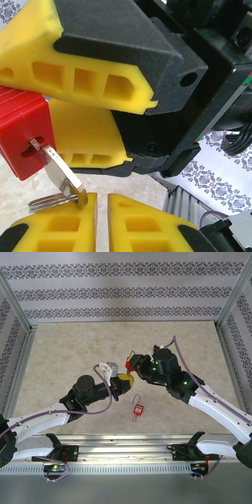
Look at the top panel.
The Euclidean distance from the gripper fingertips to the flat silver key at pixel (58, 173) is 33mm.
